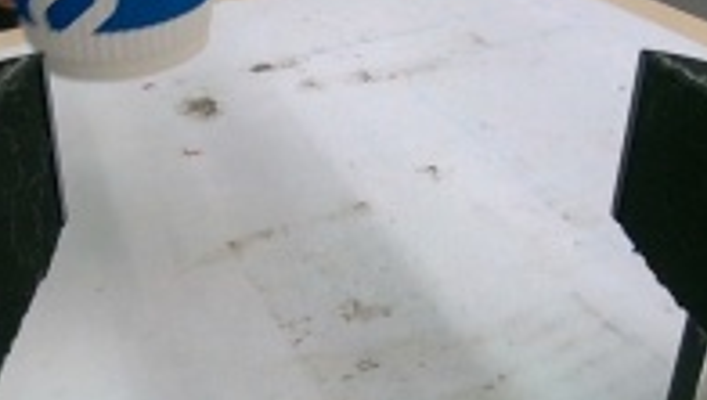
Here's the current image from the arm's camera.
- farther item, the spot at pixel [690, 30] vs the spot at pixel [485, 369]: spot at pixel [690, 30]
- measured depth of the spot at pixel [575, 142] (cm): 45.6
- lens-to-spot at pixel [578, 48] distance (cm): 56.2
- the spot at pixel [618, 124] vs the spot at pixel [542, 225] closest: spot at pixel [542, 225]
